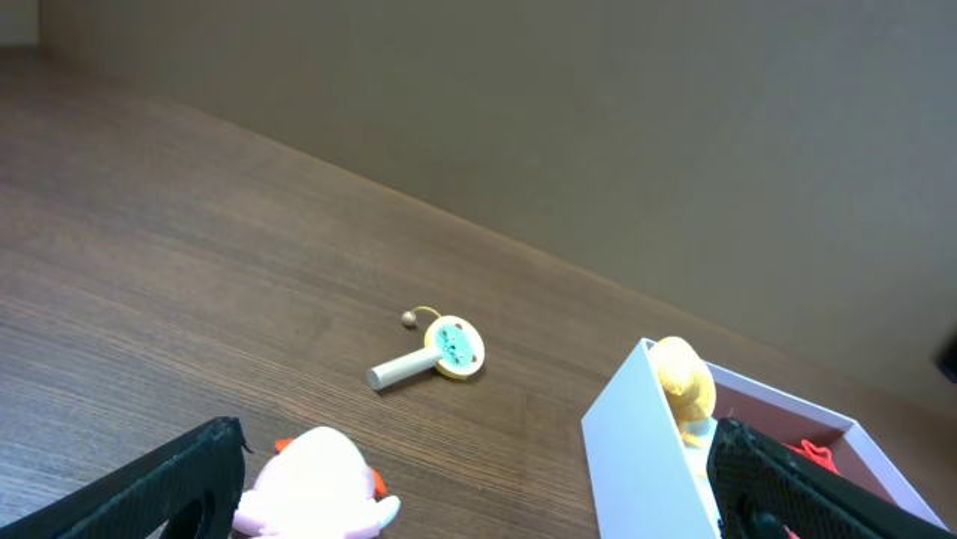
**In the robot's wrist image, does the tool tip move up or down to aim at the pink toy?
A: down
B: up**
A

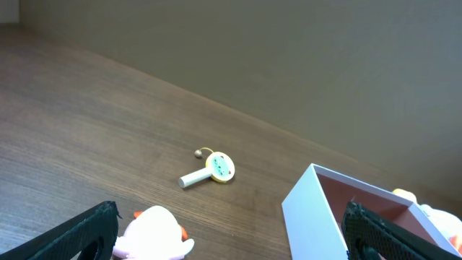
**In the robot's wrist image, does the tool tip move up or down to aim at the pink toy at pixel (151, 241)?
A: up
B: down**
B

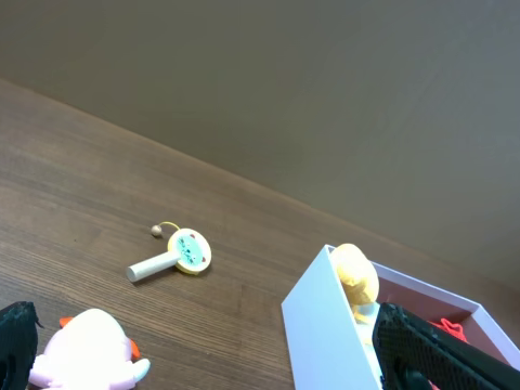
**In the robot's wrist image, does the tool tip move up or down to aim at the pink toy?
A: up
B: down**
B

